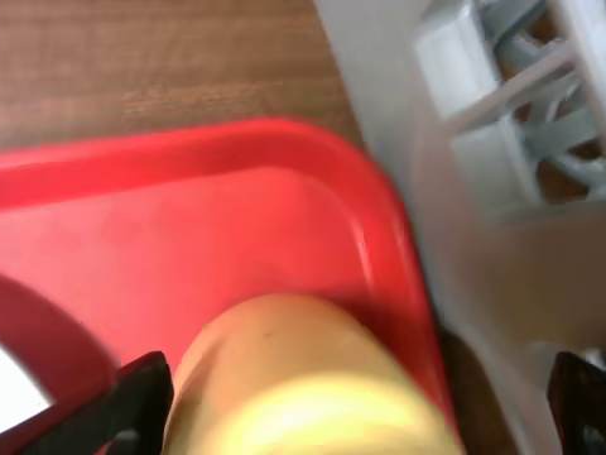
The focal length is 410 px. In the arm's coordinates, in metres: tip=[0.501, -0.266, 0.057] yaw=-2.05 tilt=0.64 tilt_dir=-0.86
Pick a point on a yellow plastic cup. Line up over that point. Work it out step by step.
Yellow plastic cup: at (296, 372)
Spot straight below the gripper: (360, 373)
Error right in the picture ≈ -0.017 m
Error up in the picture ≈ 0.005 m
Picture right, in the arm's axes = (cos(yaw), sin(yaw)) = (cos(-2.05), sin(-2.05)) = (-0.461, -0.887)
Picture up, in the arm's axes = (-sin(yaw), cos(yaw)) = (0.887, -0.461)
Move = error right × picture right + error up × picture up = -0.017 × (-0.461, -0.887) + 0.005 × (0.887, -0.461) = (0.012, 0.013) m
Target = tip + move = (0.501, -0.266) + (0.012, 0.013) = (0.513, -0.253) m
Length of the move = √(0.012² + 0.013²) = 0.018 m
Lined up before the move (within 0.02 m)? 0.018 < 0.02, so yes
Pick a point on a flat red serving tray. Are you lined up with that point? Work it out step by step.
Flat red serving tray: at (212, 216)
Spot straight below the gripper: (360, 373)
Error right in the picture ≈ -0.040 m
Error up in the picture ≈ 0.044 m
Picture right, in the arm's axes = (cos(yaw), sin(yaw)) = (cos(-2.05), sin(-2.05)) = (-0.461, -0.887)
Picture up, in the arm's axes = (-sin(yaw), cos(yaw)) = (0.887, -0.461)
Move = error right × picture right + error up × picture up = -0.040 × (-0.461, -0.887) + 0.044 × (0.887, -0.461) = (0.057, 0.015) m
Target = tip + move = (0.501, -0.266) + (0.057, 0.015) = (0.558, -0.251) m
Length of the move = √(0.057² + 0.015²) = 0.059 m
Lined up (within 0.02 m)? 0.059 ≥ 0.02, so no
